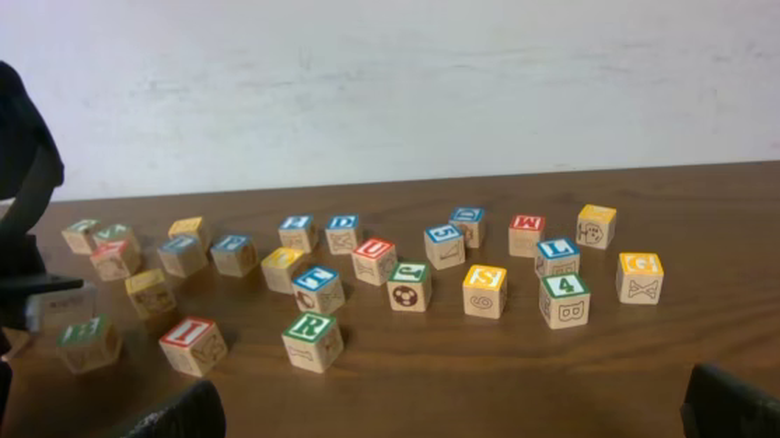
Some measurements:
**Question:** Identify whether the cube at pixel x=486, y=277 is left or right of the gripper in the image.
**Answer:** right

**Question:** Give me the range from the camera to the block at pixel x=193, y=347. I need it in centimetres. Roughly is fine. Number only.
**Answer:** 33

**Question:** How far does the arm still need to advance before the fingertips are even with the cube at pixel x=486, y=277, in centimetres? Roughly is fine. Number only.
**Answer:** 25

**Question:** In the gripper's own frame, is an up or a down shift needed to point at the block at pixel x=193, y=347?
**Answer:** down

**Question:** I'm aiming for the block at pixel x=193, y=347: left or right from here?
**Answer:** left

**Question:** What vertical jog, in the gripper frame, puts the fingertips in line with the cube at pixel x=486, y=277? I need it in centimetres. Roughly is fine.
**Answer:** 10 down

